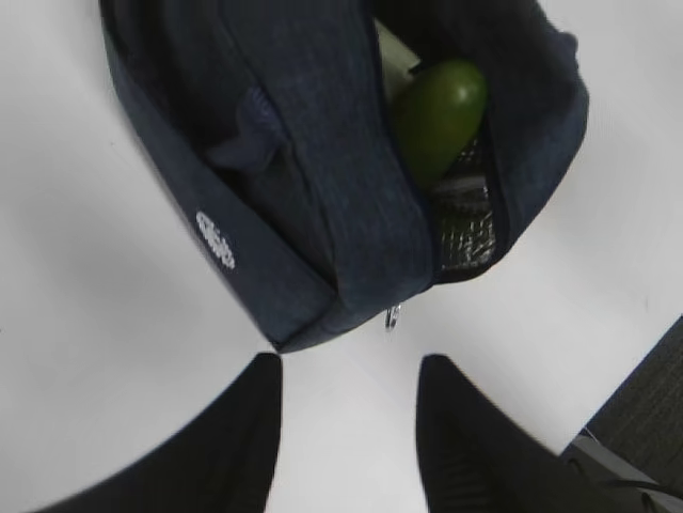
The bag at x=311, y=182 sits one hundred fifty-one millimetres from the camera.
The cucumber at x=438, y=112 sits two hundred five millimetres from the camera.
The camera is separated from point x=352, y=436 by two hundred ninety-six millimetres.
